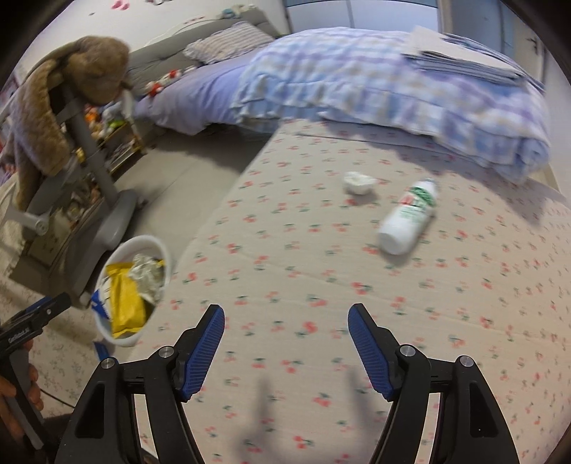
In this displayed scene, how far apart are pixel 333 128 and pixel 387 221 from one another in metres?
0.232

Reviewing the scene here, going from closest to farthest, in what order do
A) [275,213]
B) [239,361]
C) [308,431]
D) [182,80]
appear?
[308,431] → [239,361] → [275,213] → [182,80]

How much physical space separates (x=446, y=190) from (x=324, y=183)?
7.02 inches

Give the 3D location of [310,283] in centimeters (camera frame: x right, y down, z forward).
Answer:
(2.3, 3.2, 21.6)

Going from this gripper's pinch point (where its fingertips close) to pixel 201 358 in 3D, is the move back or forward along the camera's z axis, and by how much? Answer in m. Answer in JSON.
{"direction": "back", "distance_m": 0.049}

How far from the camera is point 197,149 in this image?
41.85 inches

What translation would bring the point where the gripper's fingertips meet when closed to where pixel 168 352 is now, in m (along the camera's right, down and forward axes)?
(-0.048, 0.004, -0.058)

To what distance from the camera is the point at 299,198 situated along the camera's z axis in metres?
0.278

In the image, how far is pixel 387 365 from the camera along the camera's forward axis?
6.7 centimetres

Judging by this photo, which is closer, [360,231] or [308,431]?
[308,431]

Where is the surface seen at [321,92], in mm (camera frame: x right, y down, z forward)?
(61, -282, 315)

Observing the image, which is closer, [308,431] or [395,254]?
[308,431]

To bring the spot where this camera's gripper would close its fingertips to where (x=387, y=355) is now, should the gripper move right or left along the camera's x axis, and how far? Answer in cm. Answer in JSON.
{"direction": "right", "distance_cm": 3.7}

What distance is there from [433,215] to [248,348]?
0.260 metres

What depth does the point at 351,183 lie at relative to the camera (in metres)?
0.255

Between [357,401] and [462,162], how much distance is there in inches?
14.74

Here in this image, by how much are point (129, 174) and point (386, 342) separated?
170.3 centimetres

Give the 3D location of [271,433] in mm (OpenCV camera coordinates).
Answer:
(-14, 161, 145)

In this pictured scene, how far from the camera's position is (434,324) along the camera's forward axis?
0.551 ft

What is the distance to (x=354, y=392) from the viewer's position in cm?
15.5

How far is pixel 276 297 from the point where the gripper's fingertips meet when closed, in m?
0.088

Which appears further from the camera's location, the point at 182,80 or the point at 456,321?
the point at 182,80

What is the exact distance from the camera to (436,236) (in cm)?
21.3

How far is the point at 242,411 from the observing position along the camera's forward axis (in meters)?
0.160

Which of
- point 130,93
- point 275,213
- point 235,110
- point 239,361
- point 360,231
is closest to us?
point 239,361

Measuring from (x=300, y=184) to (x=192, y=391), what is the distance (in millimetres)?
274

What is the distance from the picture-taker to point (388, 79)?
235 millimetres
